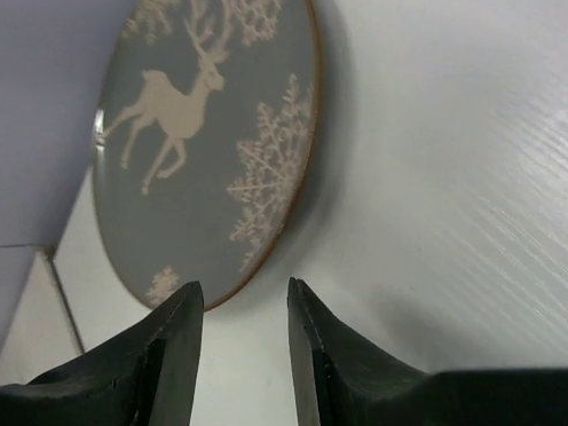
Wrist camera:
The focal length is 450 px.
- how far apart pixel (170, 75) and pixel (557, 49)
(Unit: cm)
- 19.5 cm.
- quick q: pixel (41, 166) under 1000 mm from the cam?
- Yes.
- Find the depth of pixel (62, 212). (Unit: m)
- 0.440 m.
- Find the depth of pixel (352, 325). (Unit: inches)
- 7.1 in.
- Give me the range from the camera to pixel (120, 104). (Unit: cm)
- 29.7 cm.
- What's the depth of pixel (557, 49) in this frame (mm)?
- 139 mm.
